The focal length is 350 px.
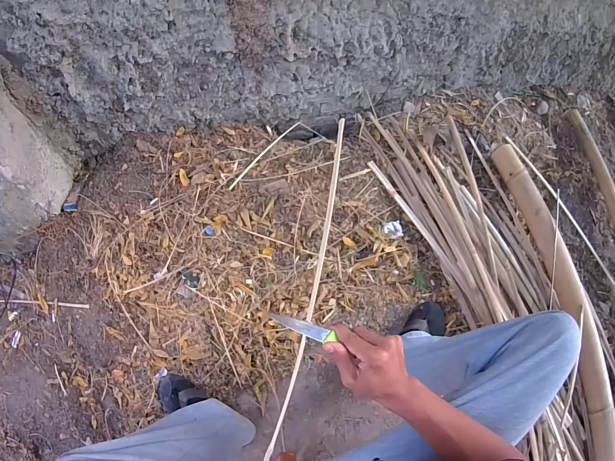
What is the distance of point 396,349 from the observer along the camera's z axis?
0.410 metres

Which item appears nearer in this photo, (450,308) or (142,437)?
(142,437)

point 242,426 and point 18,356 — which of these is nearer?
point 242,426

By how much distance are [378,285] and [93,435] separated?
2.908 feet

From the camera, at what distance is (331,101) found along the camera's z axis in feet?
3.330

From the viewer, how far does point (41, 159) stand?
75.7 centimetres

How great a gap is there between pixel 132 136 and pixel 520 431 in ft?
3.798

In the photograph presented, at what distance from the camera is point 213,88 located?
0.862m

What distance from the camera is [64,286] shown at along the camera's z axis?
80.2 cm

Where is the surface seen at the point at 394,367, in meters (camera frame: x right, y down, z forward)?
(0.113, 0.174, 0.405)

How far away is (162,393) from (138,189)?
1.869 feet

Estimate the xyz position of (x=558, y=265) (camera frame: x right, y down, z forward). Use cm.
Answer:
(68.3, 9.2, 74.7)

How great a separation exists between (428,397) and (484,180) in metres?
0.764

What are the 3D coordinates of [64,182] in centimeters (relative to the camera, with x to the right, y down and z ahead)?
(-74.4, -15.3, 85.9)

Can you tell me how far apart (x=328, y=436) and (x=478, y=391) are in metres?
0.435

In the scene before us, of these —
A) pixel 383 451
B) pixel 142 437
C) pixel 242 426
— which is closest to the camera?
pixel 383 451

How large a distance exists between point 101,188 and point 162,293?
14.54 inches

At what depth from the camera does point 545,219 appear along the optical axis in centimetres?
80.4

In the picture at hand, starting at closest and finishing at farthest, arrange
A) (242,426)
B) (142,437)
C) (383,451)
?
1. (383,451)
2. (142,437)
3. (242,426)

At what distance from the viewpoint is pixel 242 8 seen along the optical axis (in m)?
0.665

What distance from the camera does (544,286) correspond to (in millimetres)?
796

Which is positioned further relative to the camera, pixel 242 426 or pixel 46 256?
pixel 46 256

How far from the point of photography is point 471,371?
51.0cm
